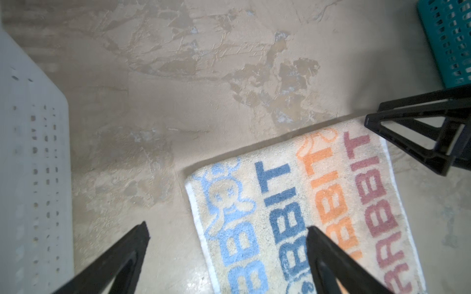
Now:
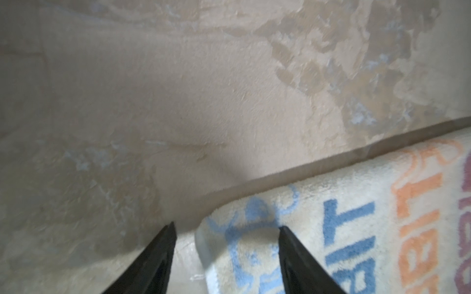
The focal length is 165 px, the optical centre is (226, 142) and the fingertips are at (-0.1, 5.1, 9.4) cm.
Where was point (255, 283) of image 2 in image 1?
[221, 213]
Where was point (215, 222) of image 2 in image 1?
[195, 175]
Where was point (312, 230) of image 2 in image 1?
[251, 181]
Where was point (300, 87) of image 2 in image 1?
[246, 103]
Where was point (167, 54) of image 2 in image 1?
[180, 89]
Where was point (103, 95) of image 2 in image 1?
[150, 107]
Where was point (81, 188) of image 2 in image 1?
[135, 151]
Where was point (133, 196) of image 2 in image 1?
[160, 156]
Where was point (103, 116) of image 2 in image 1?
[149, 116]
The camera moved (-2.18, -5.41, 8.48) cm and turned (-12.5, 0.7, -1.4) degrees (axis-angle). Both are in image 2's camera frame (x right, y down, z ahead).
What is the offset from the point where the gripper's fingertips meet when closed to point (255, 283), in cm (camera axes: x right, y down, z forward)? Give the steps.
Same point in image 1: (221, 213)
Lens distortion: small
With the camera's turn undone = (221, 213) rotated by (12.5, -0.7, 1.4) degrees = (218, 173)
Shift in y = 173 − 283 = -110 px
Pixels from centre = 173 − 142 = 31 px
Depth = (focal length × move down − pixels from centre × move ahead) / shift = (165 × (-5.41) − 31 × 8.48) / (-110) = (-892.65 − 262.88) / (-110) = -1155.53 / (-110) = 10.5 cm
Right of the camera ≈ 1.9 cm
Down from the camera ≈ 8.5 cm
Offset = (right, down, depth) − fingertips = (1.9, 8.5, 10.5) − (-0.1, 5.1, 9.4) = (2.0, 3.4, 1.1) cm
Would closing now pinch that exact spot? no
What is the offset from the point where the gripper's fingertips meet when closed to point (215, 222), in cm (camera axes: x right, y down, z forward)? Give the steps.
Same point in image 1: (195, 175)
Lens distortion: small
With the camera's turn undone = (195, 175) rotated by (12.5, -0.7, 1.4) degrees = (193, 138)
Shift in y = 138 − 222 = -84 px
Pixels from centre = 138 − 142 = -4 px
Depth = (focal length × move down − pixels from centre × move ahead) / shift = (165 × (-5.41) − (-4) × 8.48) / (-84) = (-892.65 − (-33.92)) / (-84) = -858.73 / (-84) = 10.2 cm
Right of the camera ≈ -0.7 cm
Down from the camera ≈ 4.7 cm
Offset = (right, down, depth) − fingertips = (-0.7, 4.7, 10.2) − (-0.1, 5.1, 9.4) = (-0.6, -0.4, 0.8) cm
Would closing now pinch that exact spot? maybe
